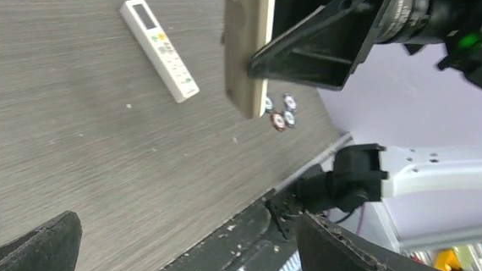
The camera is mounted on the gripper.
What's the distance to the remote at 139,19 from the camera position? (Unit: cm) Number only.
48.7

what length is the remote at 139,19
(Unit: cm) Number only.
15.1

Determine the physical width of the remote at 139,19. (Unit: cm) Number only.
3.9

